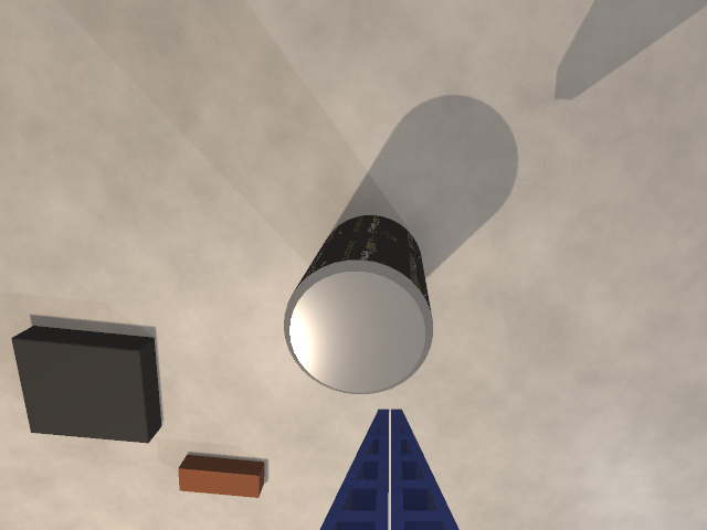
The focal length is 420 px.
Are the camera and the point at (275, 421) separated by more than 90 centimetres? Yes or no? no
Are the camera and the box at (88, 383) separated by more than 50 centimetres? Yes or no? no
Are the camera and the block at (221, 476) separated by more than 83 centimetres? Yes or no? no
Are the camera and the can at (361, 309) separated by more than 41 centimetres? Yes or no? no
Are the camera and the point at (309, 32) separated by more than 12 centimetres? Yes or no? yes
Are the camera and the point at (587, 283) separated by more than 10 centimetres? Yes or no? yes
